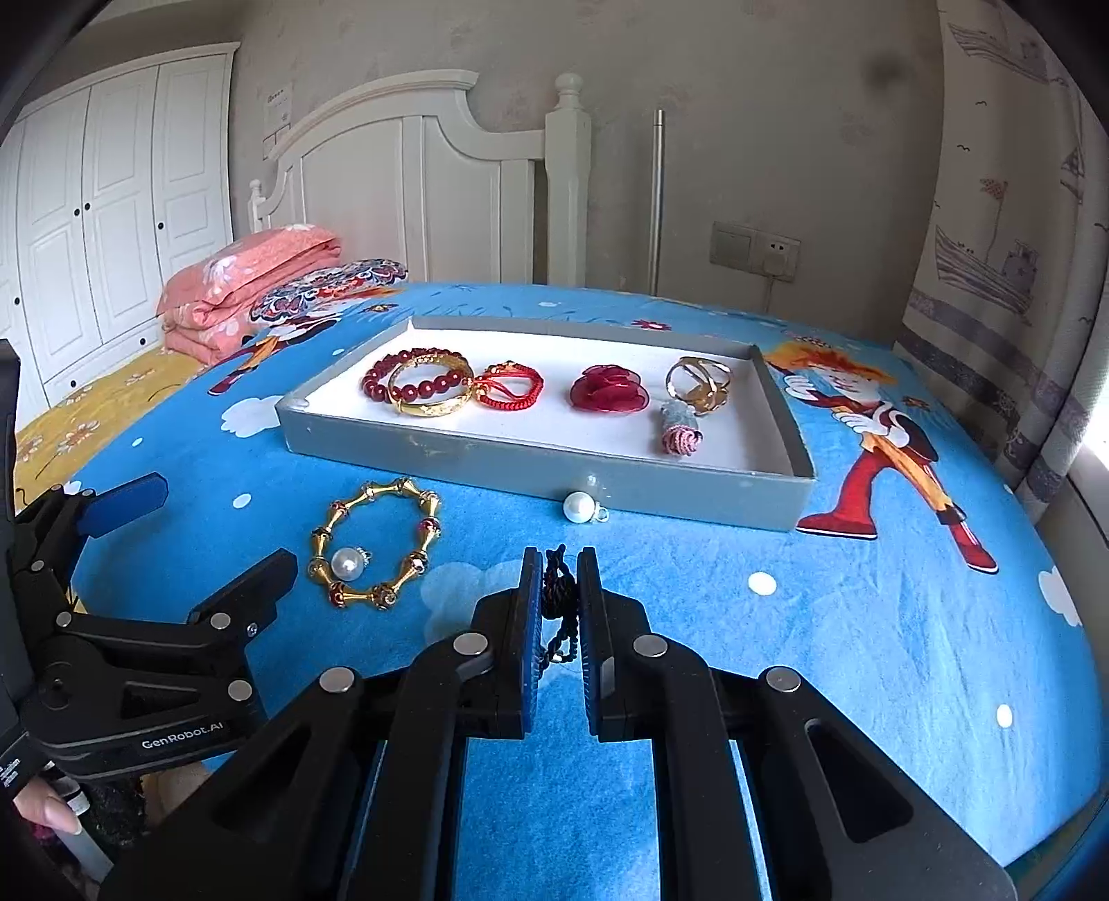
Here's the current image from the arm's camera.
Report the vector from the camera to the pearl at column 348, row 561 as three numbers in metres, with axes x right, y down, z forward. -0.085, 0.042, 0.156
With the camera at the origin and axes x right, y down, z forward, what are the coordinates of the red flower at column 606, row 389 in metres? 0.029, -0.041, 0.249
